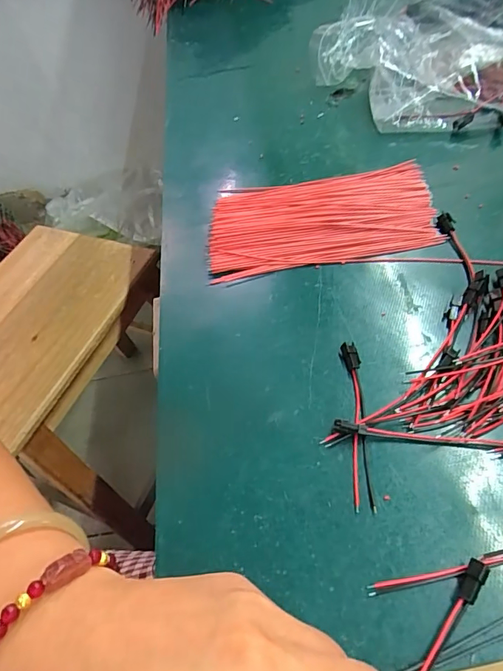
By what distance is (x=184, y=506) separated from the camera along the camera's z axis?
9.65 inches

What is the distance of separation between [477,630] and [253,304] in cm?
22.3

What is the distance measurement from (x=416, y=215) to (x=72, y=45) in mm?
958

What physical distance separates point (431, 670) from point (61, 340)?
56.3cm

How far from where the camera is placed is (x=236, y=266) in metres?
0.341

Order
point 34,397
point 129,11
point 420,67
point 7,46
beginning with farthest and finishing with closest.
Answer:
point 7,46 > point 129,11 > point 34,397 > point 420,67

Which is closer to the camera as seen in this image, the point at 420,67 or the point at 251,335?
the point at 251,335

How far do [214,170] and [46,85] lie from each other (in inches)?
36.89

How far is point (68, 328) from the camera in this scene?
24.63 inches

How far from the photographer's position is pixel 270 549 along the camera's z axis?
0.748 feet

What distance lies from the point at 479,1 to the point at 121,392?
1.028m

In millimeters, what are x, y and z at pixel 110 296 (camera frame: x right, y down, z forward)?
(-205, -56, 645)

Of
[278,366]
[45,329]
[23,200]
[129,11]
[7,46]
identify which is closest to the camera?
[278,366]

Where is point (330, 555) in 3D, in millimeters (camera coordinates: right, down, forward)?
(40, 111, 223)

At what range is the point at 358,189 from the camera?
363mm

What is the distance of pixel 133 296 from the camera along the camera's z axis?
718 millimetres

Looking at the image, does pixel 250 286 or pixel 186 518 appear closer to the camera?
pixel 186 518

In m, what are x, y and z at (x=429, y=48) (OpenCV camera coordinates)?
(0.180, -0.289, 0.446)

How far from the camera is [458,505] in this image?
229mm

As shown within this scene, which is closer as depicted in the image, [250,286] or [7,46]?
[250,286]

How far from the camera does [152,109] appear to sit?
3.263 feet

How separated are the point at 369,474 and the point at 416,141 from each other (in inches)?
12.92

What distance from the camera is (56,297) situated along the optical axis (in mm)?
669
